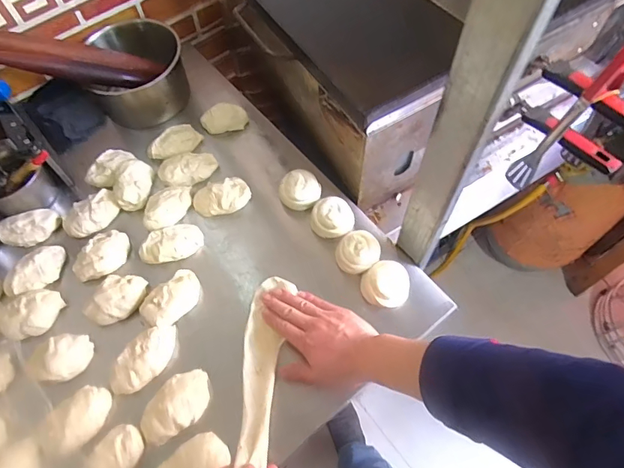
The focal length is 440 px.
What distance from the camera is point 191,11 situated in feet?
2.986

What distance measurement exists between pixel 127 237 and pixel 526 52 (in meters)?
0.627

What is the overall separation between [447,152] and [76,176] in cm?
68.7

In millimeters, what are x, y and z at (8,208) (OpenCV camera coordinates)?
(-522, -43, 736)

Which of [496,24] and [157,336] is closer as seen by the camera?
[496,24]

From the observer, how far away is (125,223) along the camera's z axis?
0.756 meters

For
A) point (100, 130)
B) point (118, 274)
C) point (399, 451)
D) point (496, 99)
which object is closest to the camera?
point (496, 99)

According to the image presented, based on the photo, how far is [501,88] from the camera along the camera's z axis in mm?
356

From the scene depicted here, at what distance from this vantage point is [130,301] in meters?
0.663

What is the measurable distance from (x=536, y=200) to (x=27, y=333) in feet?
4.038

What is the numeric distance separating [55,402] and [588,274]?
1.576 metres

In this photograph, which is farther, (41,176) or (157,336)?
(41,176)

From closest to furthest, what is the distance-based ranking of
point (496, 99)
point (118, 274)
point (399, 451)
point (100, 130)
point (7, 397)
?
1. point (496, 99)
2. point (7, 397)
3. point (118, 274)
4. point (100, 130)
5. point (399, 451)

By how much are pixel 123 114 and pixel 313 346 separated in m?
0.582

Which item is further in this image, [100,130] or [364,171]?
[100,130]

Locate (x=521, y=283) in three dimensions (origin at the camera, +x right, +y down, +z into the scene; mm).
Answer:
(767, 180, 1616)

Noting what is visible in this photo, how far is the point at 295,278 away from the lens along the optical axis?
1144mm

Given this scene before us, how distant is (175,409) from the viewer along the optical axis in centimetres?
57.2

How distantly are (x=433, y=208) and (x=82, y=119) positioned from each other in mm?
693

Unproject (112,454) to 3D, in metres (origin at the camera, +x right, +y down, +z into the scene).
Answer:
(-0.254, 0.282, 0.549)

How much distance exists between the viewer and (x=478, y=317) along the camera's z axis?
5.474 feet

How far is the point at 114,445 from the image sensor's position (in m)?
0.557

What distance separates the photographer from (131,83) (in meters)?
0.799
